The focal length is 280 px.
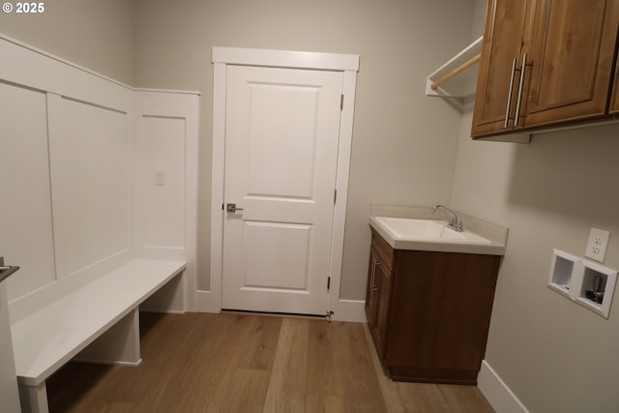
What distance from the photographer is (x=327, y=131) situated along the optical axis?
225 centimetres

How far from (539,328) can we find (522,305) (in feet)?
0.43

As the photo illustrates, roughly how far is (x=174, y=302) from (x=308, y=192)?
147 centimetres

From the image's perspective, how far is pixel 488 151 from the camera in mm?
1830

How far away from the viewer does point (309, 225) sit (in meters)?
2.37

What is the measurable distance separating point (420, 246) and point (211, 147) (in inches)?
67.7

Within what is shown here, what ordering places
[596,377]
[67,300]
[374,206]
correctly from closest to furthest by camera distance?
1. [596,377]
2. [67,300]
3. [374,206]

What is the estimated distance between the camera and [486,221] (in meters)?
1.79

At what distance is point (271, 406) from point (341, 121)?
1943 millimetres

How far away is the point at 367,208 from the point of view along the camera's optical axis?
2.34 meters

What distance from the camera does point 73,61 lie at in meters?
1.67

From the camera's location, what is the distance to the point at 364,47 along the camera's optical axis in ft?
7.14

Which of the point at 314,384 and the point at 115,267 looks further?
the point at 115,267

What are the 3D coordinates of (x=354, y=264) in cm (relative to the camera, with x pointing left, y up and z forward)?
(-38, -49, 241)

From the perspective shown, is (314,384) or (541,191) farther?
(314,384)

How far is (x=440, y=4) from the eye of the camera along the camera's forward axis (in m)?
2.12

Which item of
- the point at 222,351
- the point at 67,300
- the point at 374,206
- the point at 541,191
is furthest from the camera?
the point at 374,206

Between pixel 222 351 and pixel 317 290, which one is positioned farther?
pixel 317 290

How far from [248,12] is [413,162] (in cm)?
172

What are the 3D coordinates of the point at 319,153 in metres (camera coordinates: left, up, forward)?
(-0.08, 0.42, 2.28)

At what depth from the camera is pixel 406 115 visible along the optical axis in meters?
2.23

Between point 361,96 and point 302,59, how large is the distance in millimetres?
531

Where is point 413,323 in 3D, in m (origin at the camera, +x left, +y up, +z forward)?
(-0.62, -0.70, 1.70)
